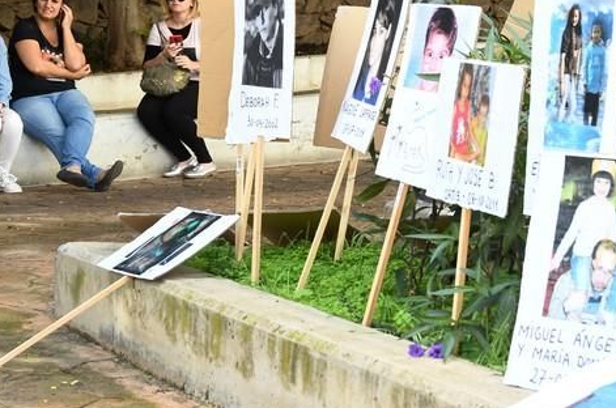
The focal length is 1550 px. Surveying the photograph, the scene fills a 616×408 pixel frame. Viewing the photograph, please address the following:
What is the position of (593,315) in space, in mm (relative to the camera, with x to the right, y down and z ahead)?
(651, 255, 3521)

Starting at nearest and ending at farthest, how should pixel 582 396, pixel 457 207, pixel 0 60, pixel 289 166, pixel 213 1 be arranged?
pixel 582 396 → pixel 457 207 → pixel 213 1 → pixel 0 60 → pixel 289 166

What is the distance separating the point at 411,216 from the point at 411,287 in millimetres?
272

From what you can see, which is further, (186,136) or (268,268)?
(186,136)

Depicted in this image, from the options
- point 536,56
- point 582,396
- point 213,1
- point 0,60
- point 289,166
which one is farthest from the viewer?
point 289,166

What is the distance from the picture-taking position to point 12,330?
5.71m

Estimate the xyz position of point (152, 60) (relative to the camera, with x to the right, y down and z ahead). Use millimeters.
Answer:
(-984, -905, 9832)

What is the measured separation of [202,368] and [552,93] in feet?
5.12

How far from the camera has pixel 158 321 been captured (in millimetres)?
5125

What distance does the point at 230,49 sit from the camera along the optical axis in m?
5.59

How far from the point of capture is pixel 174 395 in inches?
194

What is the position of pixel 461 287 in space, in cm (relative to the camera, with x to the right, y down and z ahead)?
(40, 22, 404)

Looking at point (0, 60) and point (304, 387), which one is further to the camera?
point (0, 60)

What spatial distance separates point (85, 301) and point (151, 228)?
353 millimetres

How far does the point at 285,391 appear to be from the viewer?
4.38m

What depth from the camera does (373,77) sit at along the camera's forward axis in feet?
16.1

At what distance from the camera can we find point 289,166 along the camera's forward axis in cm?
1081

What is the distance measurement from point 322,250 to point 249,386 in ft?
3.89

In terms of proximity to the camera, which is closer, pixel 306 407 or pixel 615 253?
pixel 615 253

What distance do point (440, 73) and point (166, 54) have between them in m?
5.50

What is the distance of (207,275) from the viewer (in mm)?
5280

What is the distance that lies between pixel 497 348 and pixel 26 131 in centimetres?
601

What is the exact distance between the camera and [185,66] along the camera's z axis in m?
9.72
